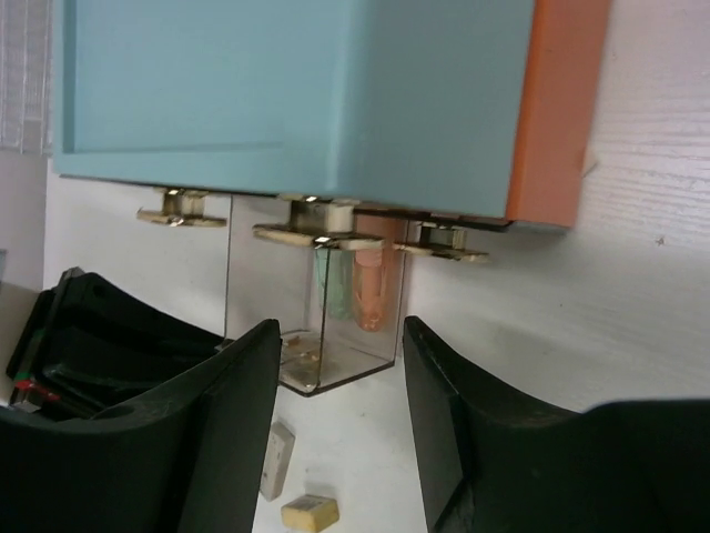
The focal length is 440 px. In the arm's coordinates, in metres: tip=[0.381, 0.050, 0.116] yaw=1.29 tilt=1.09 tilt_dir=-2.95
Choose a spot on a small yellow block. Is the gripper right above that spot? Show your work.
Small yellow block: at (308, 513)
Going straight down, the gripper lands at: (470, 311)
Gap right in the image ≈ -0.105 m
Gap up in the image ≈ -0.129 m
Image right, in the arm's axes = (cos(yaw), sin(yaw)) = (cos(1.29), sin(1.29)) = (0.277, 0.961)
Image up, in the arm's axes = (-sin(yaw), cos(yaw)) = (-0.961, 0.277)
Move = gap right * image right + gap up * image up = -0.105 * (0.277, 0.961) + (-0.129) * (-0.961, 0.277) = (0.095, -0.137) m
Goal = tip + move = (0.381, 0.050) + (0.095, -0.137) = (0.476, -0.087) m
Length of the move = sqrt(0.095^2 + (-0.137)^2) = 0.167 m
Lined up (within 0.02 m)? 0.167 >= 0.02, so no
